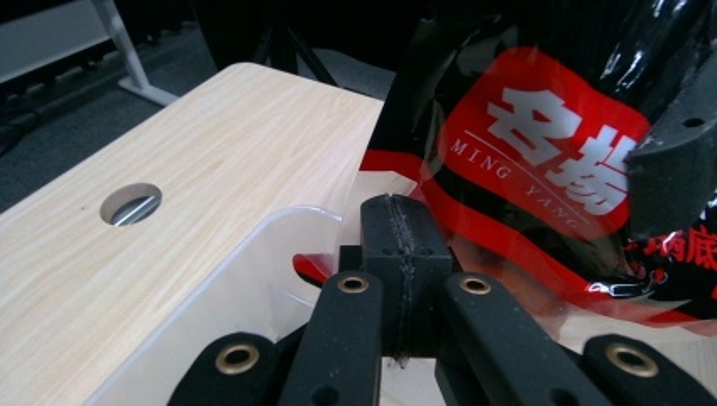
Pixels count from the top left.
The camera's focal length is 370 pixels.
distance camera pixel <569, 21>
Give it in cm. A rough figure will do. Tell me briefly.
Seen from the camera, pixel <569, 21> lies at a depth of 6cm.
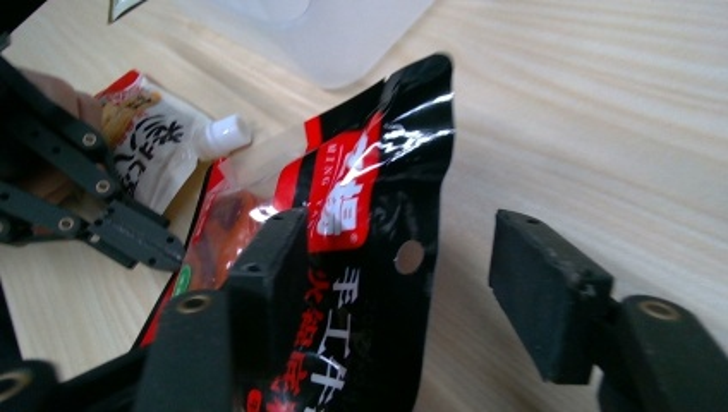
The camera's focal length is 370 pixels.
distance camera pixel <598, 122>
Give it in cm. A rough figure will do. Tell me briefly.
Seen from the camera, pixel <598, 122> lies at a depth of 14cm.
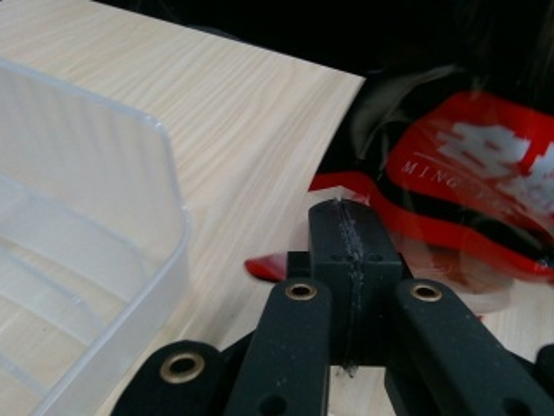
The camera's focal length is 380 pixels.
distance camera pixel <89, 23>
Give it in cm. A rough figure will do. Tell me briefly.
Seen from the camera, pixel <89, 23> lies at a depth of 42cm.
